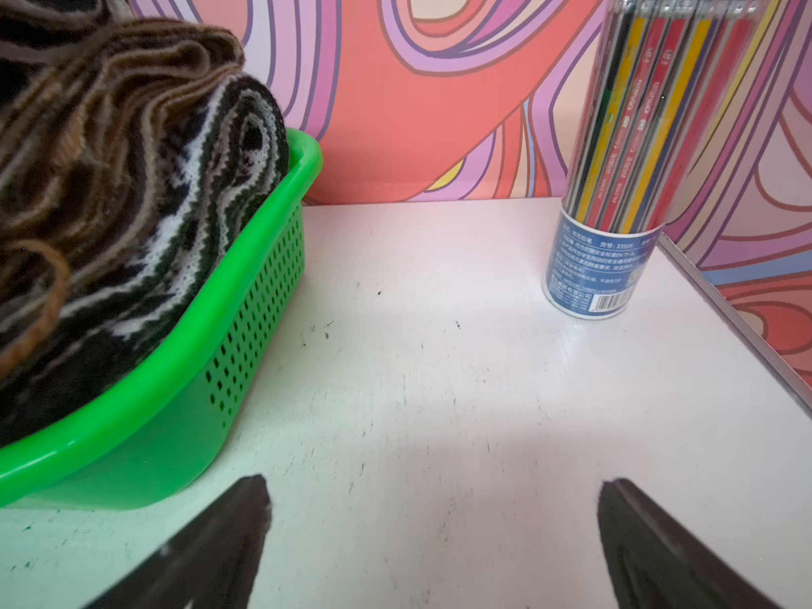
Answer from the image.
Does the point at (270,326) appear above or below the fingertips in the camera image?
above
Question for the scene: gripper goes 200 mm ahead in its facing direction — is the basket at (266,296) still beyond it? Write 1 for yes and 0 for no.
0
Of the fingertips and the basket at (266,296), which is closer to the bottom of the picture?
the fingertips
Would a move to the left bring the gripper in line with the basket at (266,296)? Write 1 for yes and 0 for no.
1
